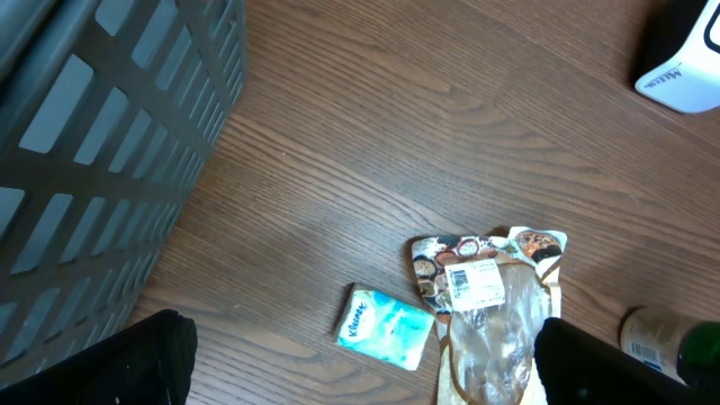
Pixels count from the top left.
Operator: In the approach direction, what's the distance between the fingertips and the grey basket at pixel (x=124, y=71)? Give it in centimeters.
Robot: about 6.3 centimeters
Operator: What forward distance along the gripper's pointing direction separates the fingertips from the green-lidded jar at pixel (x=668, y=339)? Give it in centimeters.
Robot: about 16.9 centimeters
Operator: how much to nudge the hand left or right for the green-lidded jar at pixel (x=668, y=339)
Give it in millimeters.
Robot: right by 277 millimeters
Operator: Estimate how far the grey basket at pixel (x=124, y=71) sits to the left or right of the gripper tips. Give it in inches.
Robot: left by 3.2 inches
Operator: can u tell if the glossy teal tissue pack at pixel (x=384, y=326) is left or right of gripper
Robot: right
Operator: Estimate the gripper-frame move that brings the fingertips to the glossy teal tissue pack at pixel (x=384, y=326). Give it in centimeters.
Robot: right by 2.0 centimeters, down by 15.8 centimeters and forward by 16.1 centimeters
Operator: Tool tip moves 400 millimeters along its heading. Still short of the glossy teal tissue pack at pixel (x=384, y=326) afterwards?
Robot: nope
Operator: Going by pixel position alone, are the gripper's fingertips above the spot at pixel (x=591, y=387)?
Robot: yep
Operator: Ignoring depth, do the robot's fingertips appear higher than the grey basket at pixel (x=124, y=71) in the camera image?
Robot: nope
